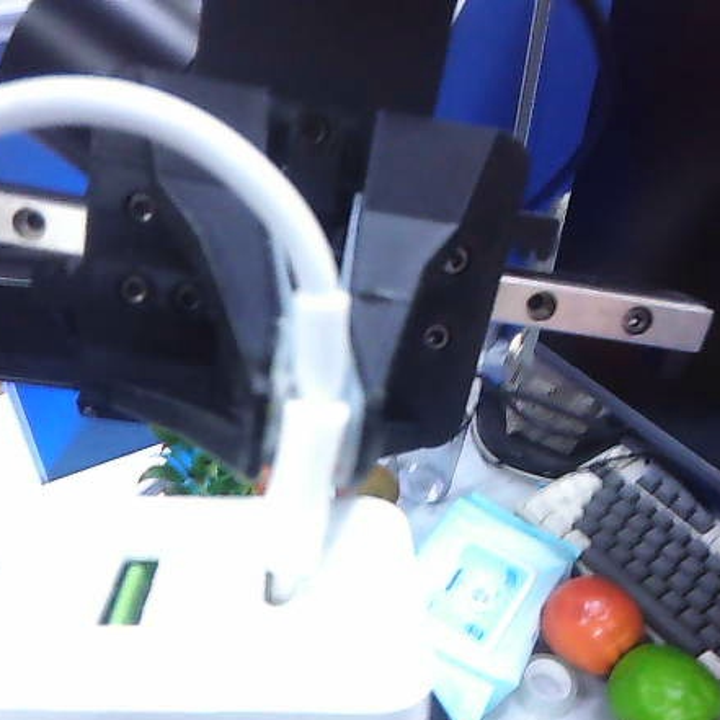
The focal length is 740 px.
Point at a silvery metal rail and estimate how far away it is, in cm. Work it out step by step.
Pixel: (598, 311)
Opposite edges: (599, 338), (606, 288)
Apparent span = sqrt((606 - 599)^2 + (338 - 288)^2) = 50 px
Real span ≈ 1.2 cm
Depth = focal length * real span / apparent span = 740 * 1.2 / 50 = 17.8 cm
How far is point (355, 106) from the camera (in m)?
0.157
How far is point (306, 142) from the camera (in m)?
0.153
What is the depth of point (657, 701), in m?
0.539
